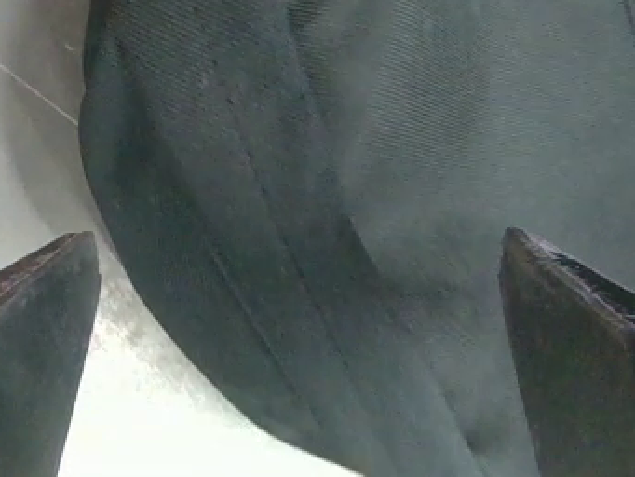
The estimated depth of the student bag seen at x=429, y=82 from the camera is 208mm.
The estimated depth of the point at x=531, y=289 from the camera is 131mm.
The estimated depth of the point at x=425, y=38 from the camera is 199mm.
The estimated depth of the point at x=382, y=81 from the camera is 195mm.
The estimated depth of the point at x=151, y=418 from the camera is 227mm.
